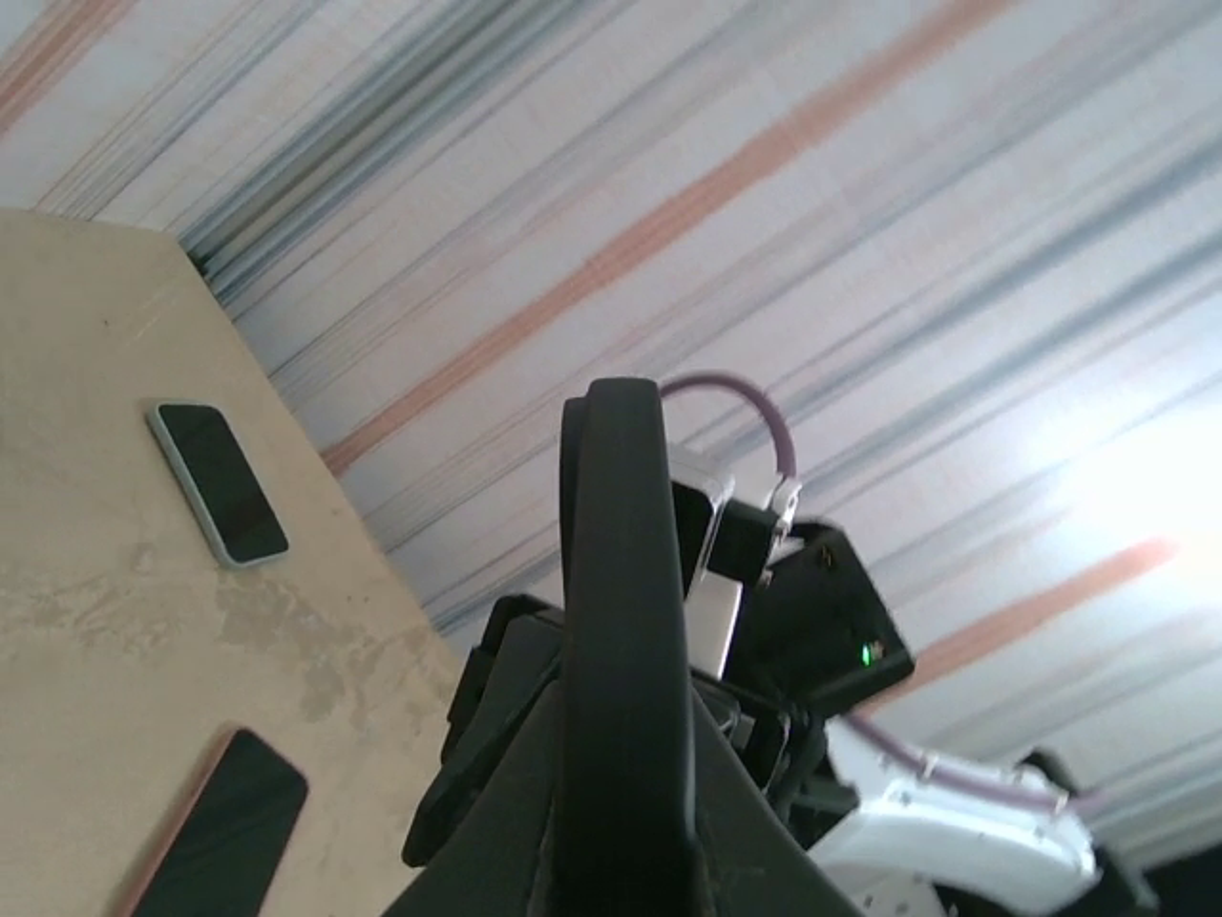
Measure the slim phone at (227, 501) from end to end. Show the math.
Actual span ≈ 15.4 cm
Endpoints: (176, 401), (259, 562)
Apparent span = √((259 − 176)² + (562 − 401)²) = 181 px
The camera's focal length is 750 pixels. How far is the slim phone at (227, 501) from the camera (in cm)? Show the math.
Depth = focal length × actual span ÷ apparent span = 750 × 15.4 ÷ 181 = 63.8 cm
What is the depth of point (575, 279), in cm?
76.4
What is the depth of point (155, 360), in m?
0.636
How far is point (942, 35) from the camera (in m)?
0.672
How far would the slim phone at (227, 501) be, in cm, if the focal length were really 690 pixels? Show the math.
Depth = focal length × actual span ÷ apparent span = 690 × 15.4 ÷ 181 = 58.7 cm
